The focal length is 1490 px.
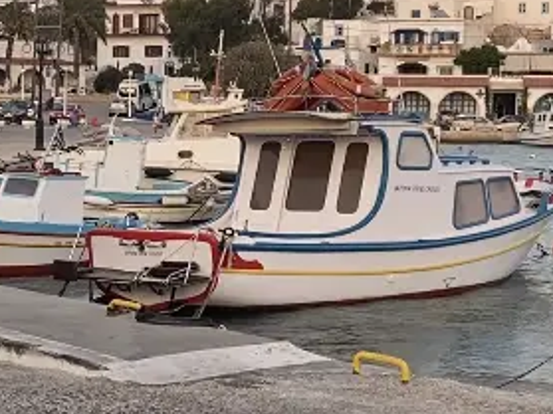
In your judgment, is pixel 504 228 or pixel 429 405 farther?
pixel 504 228

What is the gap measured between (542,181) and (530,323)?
11540mm

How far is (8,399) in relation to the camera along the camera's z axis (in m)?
9.98

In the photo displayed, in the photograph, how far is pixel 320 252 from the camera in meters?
21.9

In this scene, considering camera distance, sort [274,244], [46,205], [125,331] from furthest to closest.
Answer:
[46,205] → [274,244] → [125,331]

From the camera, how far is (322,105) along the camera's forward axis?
2370 cm

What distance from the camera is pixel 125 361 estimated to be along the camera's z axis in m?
11.0

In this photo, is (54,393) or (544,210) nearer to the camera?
(54,393)

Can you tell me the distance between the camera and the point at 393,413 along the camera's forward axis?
9947mm

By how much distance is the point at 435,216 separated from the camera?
948 inches

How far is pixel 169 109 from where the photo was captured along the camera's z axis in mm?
45763

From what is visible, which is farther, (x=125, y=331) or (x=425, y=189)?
(x=425, y=189)

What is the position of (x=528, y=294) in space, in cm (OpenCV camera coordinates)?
(434, 151, 2630)

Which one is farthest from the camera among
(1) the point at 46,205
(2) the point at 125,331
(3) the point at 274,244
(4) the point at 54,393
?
(1) the point at 46,205

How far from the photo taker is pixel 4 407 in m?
9.72

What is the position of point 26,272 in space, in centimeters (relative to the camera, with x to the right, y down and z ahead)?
(-410, 108, 2435)

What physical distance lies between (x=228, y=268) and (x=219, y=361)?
978 cm

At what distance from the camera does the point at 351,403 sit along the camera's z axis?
33.6ft

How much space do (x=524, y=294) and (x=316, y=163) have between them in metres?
5.28

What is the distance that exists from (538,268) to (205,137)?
1245 cm

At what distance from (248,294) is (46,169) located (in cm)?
1286

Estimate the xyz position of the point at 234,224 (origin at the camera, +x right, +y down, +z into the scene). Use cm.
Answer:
(-65, 28, 2316)

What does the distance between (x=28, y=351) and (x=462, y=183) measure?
1447cm
